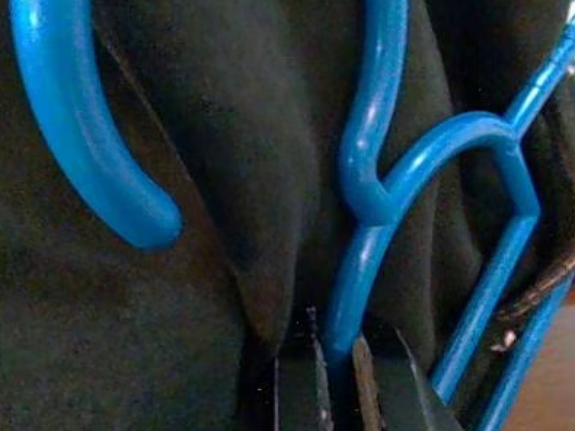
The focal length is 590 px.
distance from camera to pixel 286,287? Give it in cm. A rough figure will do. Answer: ~9 centimeters
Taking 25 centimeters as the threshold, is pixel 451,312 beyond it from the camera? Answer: no
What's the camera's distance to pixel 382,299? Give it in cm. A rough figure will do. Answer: ~10 centimeters
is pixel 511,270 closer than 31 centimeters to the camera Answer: yes
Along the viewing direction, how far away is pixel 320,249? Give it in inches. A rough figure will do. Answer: ~4 inches
